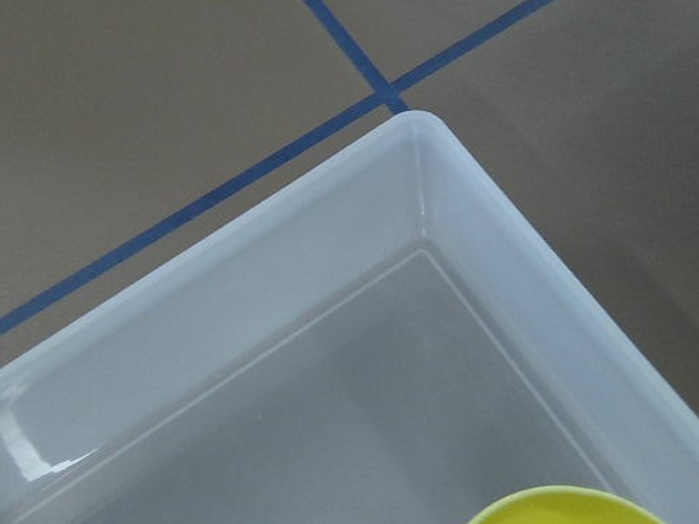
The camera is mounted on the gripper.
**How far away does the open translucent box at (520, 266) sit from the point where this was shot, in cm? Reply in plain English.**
The z-distance from the camera to the open translucent box at (520, 266) is 26cm.

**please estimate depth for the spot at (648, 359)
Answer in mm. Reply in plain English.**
The depth of the spot at (648, 359) is 309mm.

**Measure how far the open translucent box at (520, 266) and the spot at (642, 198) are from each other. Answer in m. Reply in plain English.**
The vector from the open translucent box at (520, 266) to the spot at (642, 198) has a length of 0.12m.

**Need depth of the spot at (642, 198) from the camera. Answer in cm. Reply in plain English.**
In camera coordinates, the spot at (642, 198) has a depth of 34cm.

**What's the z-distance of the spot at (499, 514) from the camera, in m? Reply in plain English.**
The spot at (499, 514) is at a depth of 0.19m.

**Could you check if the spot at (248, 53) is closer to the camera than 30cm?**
No

